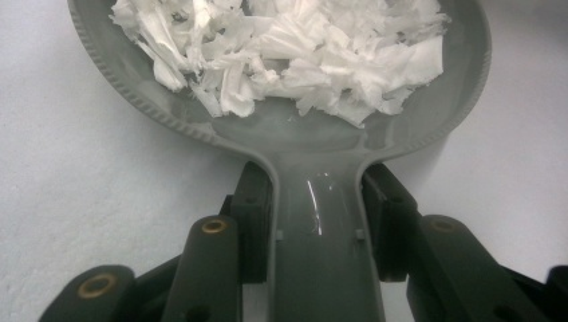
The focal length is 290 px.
[request] Distance, the surface at <184, 35> to the surface at <403, 35>?
a) 25 mm
b) 101 mm
c) 40 mm
d) 64 mm
[reply] b
[request] How much farther than the surface at <102, 226> is the surface at <476, 176> from the camera?
a) 17 mm
b) 9 mm
c) 61 mm
d) 32 mm
[reply] d
[request] Give the 3D distance separating the surface at <465, 192> and the surface at <102, 226>.
a) 43 mm
b) 65 mm
c) 150 mm
d) 99 mm
[reply] c
[request] Quick check: how far is the surface at <476, 176> from the surface at <406, 204>?
a) 84 mm
b) 59 mm
c) 41 mm
[reply] a
